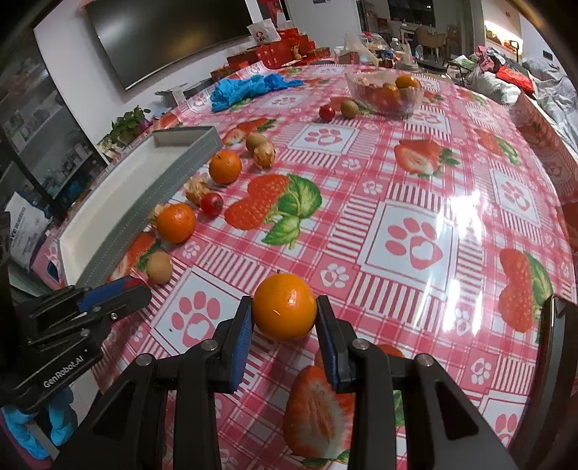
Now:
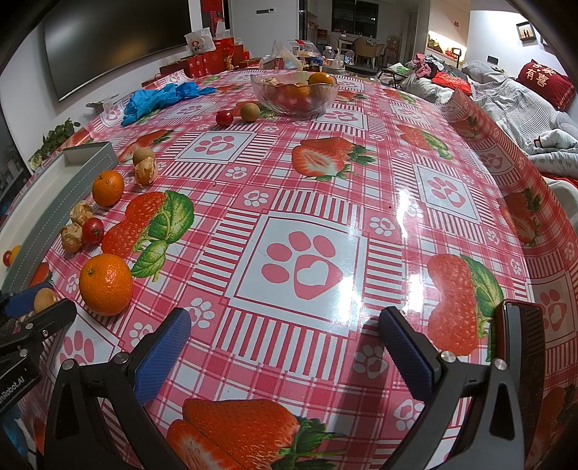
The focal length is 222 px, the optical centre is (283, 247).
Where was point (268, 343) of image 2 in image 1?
[392, 301]
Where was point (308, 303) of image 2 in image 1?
[420, 272]
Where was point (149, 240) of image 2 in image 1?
[280, 214]
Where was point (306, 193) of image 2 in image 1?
[412, 187]
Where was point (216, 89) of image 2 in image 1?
[304, 82]
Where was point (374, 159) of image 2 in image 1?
[459, 162]
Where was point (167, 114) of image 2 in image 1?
[261, 104]
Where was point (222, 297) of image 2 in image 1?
[354, 264]
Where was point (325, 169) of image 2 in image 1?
[423, 168]
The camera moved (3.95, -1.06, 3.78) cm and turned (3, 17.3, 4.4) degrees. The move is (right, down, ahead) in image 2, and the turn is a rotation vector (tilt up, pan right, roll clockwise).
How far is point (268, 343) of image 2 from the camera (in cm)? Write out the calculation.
Match in image 1: (392, 301)
Lens distortion: too large to triangulate
Depth: about 10.5 cm
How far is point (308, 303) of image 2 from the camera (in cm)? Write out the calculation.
Match in image 1: (420, 272)
Lens distortion: too large to triangulate
Depth: about 11.8 cm
